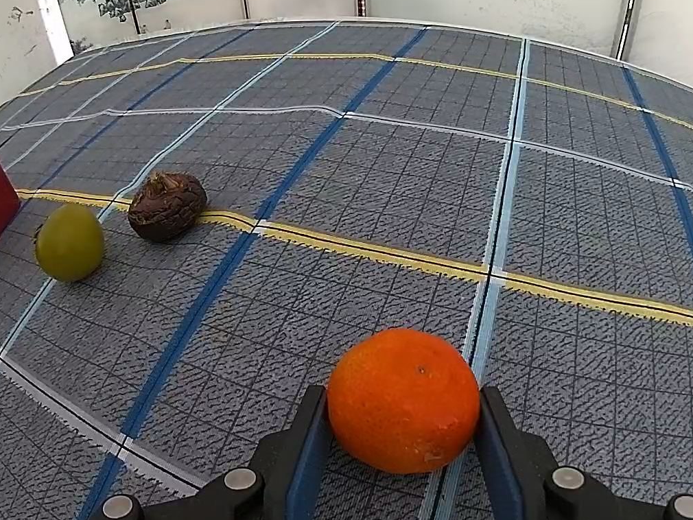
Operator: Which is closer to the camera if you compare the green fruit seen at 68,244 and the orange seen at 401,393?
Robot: The orange.
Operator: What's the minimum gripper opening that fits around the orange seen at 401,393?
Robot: ~3.8 centimetres.
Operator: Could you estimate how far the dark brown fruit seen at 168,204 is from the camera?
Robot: ~16.5 centimetres.
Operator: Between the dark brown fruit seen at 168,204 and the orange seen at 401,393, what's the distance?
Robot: ~13.7 centimetres.
